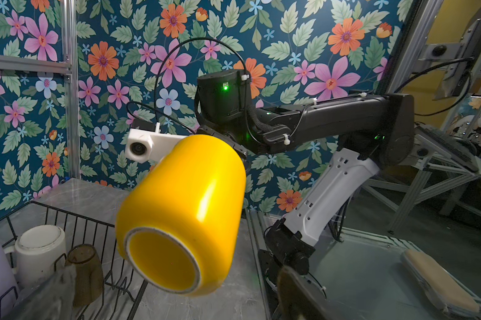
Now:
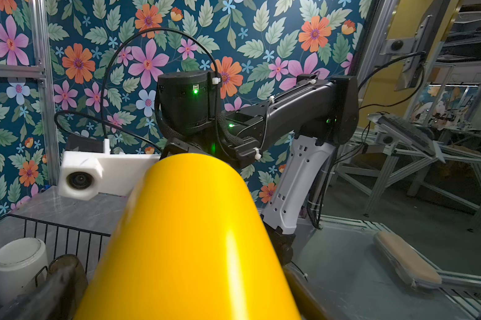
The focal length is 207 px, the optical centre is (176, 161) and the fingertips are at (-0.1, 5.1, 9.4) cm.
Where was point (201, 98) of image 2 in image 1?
[232, 92]
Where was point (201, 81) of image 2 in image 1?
[231, 78]
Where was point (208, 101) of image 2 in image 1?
[238, 94]
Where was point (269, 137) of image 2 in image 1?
[302, 132]
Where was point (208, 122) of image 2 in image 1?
[239, 112]
